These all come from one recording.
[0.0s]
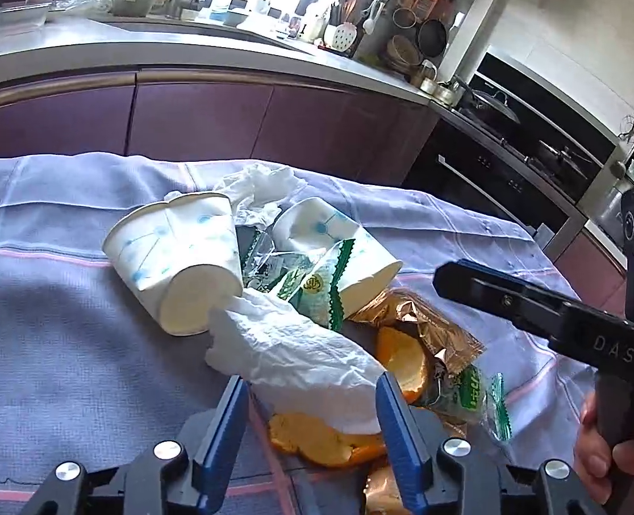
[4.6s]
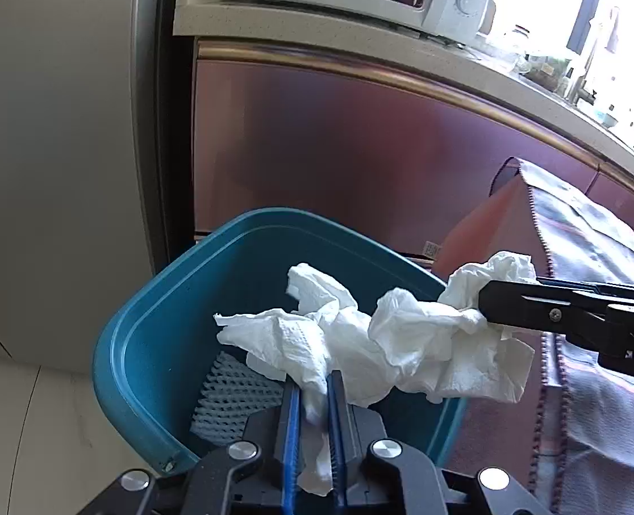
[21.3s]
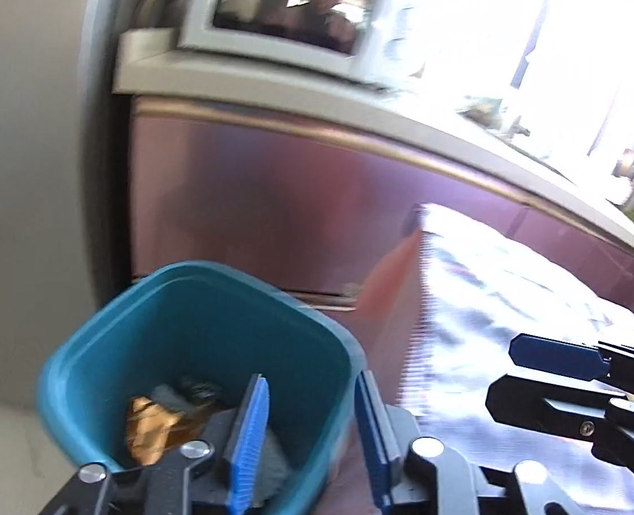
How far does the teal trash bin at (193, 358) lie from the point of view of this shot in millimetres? approximately 328 millimeters
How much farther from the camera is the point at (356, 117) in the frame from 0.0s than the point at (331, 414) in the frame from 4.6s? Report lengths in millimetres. 1014 millimeters
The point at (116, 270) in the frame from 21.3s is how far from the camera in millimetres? approximately 564 millimeters
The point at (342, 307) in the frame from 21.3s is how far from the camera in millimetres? approximately 688 millimeters
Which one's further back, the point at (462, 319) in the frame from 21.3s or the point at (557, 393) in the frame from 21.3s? the point at (462, 319) in the frame from 21.3s
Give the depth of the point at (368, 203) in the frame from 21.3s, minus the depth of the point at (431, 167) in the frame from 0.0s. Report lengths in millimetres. -999 millimeters
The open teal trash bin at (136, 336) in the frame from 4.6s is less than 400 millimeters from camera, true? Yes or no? yes
